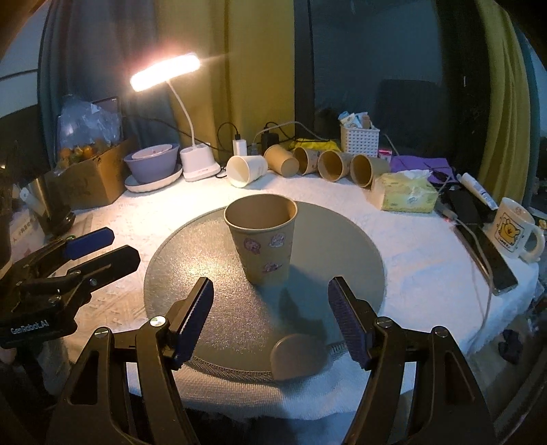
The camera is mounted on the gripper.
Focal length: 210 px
Query: From the camera's view, does the brown disc at (297, 356) sit to the right or to the left of the lit desk lamp at (195, 164)?
Result: Right
Query: If someone slid the lit desk lamp at (195, 164) over to the brown disc at (297, 356), would it travel up or down in the frame?
Result: Down
Query: The lit desk lamp at (195, 164) is fixed in place. Closer to the camera or farther from it: which way does the brown paper cup at (262, 240) have to go to reach it?
Result: Farther
Query: Is the brown paper cup at (262, 240) too wide for fingers limited to a 0.04 m opening? (Y/N)
Result: Y
Query: The lit desk lamp at (195, 164) stays put; to reach it, must the brown disc at (297, 356) move farther from the camera or closer to it?
Result: Farther
Query: Moving the white cup at (244, 169) toward the brown disc at (297, 356): up or down, as seen in the picture?
Result: Down
Query: In the frame, which way do you look from the white cup at (244, 169) to find the brown paper cup at (262, 240): down or up?
Result: Down
Query: Is the white cup at (244, 169) a place that the brown disc at (297, 356) reaches by moving closer to the camera or farther from the camera?
Result: Farther
